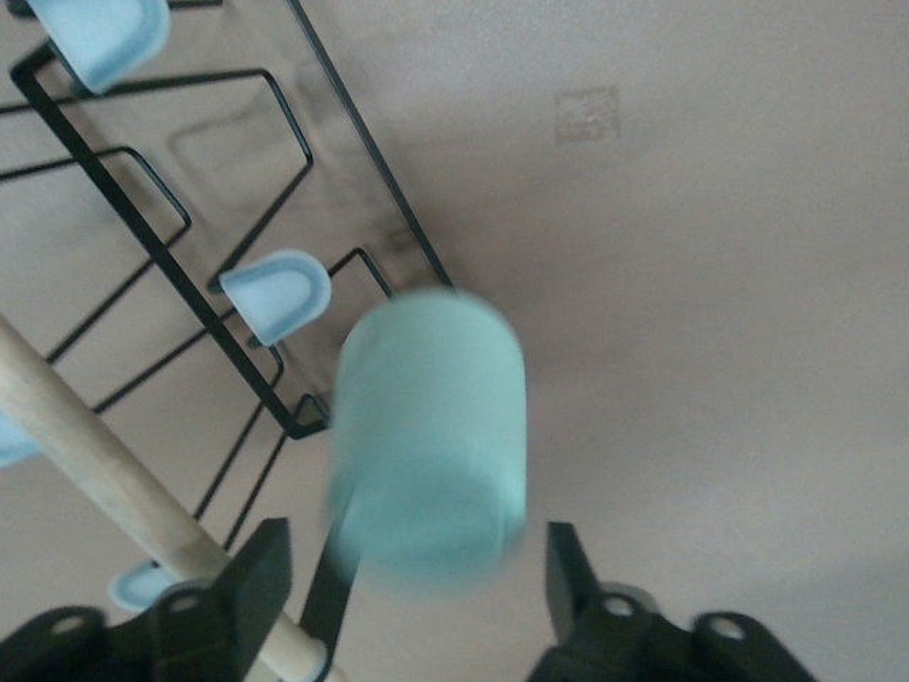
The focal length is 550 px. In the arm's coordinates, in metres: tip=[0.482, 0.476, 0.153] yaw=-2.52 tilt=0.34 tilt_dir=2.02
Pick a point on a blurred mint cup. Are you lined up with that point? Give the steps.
Blurred mint cup: at (431, 428)
Going straight down, the gripper lands at: (422, 542)
Error right in the picture ≈ 0.004 m
Error up in the picture ≈ 0.031 m
Picture right, in the arm's axes = (cos(yaw), sin(yaw)) = (cos(-2.52), sin(-2.52)) = (-0.813, -0.582)
Picture up, in the arm's axes = (-sin(yaw), cos(yaw)) = (0.582, -0.813)
Move = error right × picture right + error up × picture up = 0.004 × (-0.813, -0.582) + 0.031 × (0.582, -0.813) = (0.015, -0.028) m
Goal = tip + move = (0.482, 0.476) + (0.015, -0.028) = (0.497, 0.448) m
Distance to move = √(0.015² + (-0.028)²) = 0.032 m
Lined up (within 0.02 m)? 0.032 ≥ 0.02, so no
